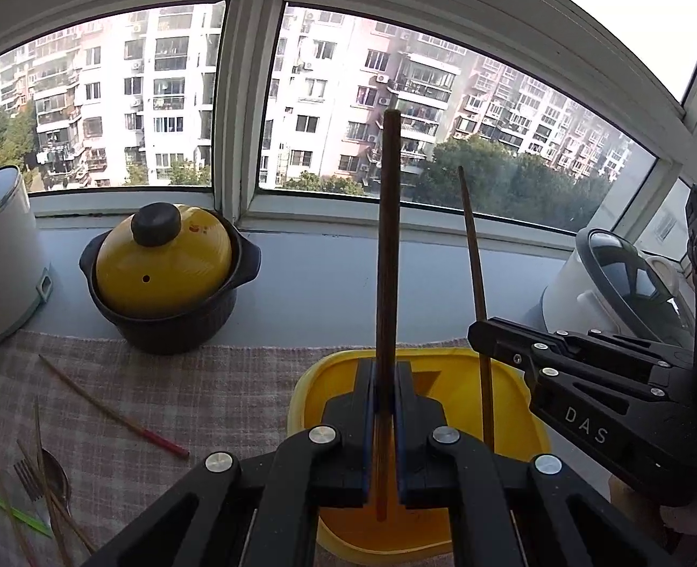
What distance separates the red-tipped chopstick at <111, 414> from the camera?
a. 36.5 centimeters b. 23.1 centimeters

b

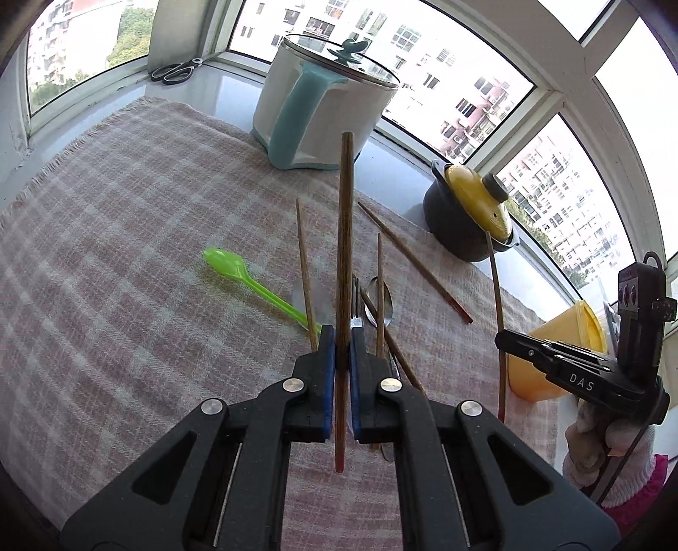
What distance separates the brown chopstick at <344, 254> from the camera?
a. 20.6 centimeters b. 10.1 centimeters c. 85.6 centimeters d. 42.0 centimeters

b

